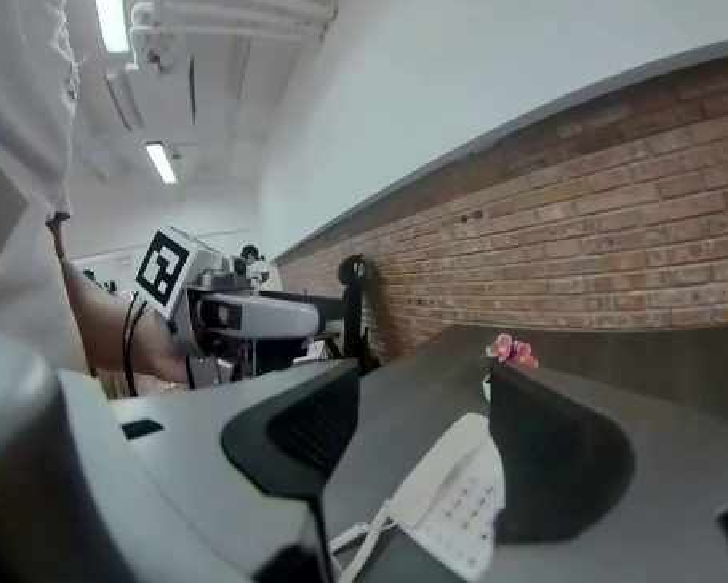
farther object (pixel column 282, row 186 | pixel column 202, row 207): pixel column 202, row 207
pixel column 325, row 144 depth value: 4.7ft
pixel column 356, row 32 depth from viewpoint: 2.9ft
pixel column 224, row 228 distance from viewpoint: 14.1ft
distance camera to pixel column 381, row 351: 5.8ft
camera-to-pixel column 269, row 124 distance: 9.1ft
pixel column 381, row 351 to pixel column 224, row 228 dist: 13.1ft
